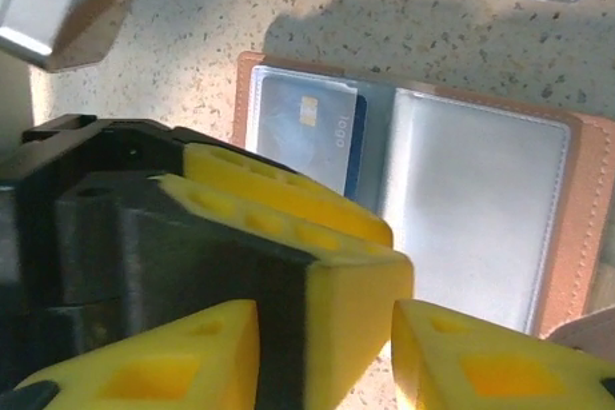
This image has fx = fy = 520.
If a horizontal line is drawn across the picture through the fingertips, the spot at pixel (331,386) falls below it.
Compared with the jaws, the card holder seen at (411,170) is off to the right.
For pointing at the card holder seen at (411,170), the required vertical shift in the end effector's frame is down.
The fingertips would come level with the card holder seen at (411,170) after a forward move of 0.094 meters.
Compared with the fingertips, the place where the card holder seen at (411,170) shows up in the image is higher.
